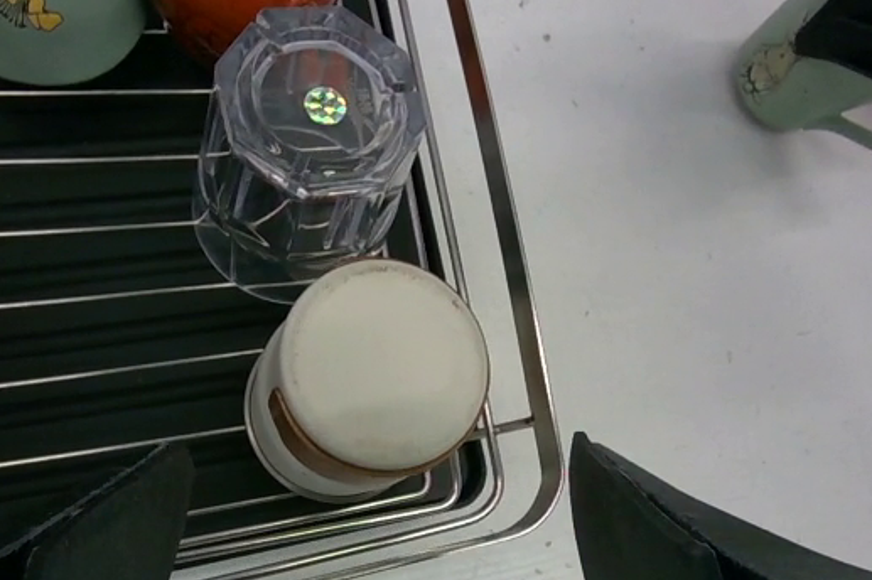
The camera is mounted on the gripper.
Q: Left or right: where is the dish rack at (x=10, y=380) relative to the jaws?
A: left
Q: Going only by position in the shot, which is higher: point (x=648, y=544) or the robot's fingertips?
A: the robot's fingertips
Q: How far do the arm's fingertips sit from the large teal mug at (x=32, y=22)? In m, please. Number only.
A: 0.220
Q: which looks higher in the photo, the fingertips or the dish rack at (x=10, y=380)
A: the dish rack at (x=10, y=380)
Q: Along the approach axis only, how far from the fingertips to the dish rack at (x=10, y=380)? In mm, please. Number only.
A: 86
